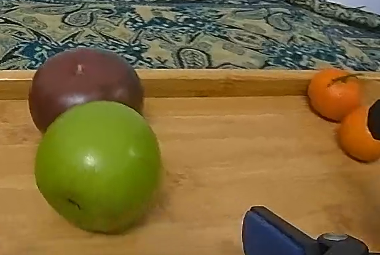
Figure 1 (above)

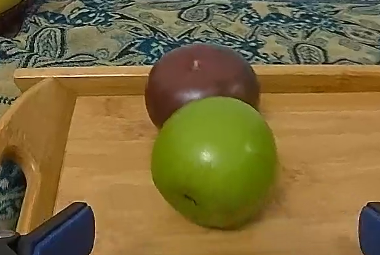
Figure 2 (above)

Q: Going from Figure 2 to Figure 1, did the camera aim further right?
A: yes
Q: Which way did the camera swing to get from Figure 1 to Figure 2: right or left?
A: left
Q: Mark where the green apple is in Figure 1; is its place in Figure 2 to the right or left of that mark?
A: right
